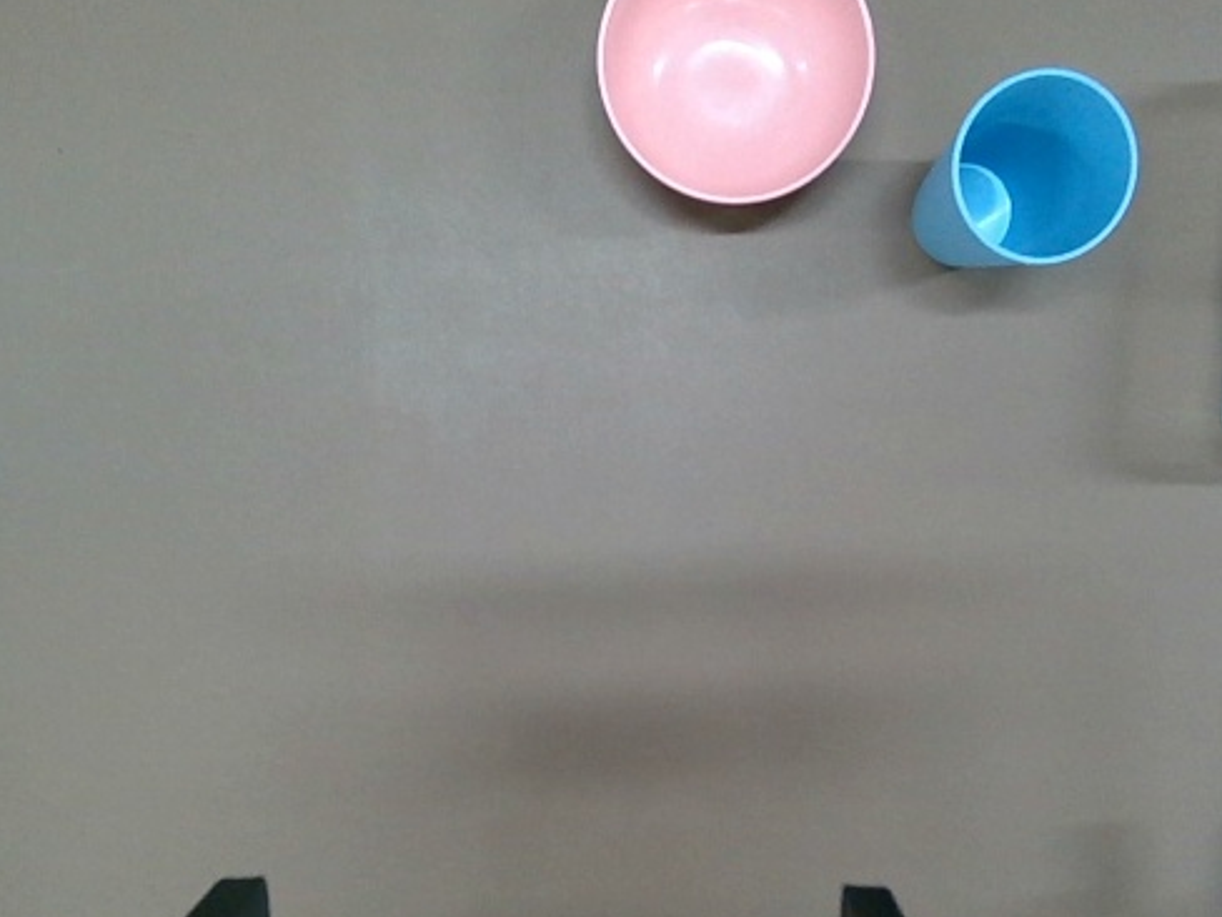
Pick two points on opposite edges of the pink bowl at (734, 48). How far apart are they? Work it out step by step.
Physical span ≈ 13.3 cm
Opposite edges: (599, 75), (872, 75)
Span in pixels = 872 - 599 = 273 px
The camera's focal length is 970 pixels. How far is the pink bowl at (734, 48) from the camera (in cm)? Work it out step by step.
Depth = focal length · physical span / span in pixels = 970 · 13.3 / 273 = 47.3 cm
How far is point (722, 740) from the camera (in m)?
0.57
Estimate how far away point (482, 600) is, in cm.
55.5
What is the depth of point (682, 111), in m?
0.51
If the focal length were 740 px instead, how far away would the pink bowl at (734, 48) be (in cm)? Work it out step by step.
Depth = focal length · physical span / span in pixels = 740 · 13.3 / 273 = 36.1 cm
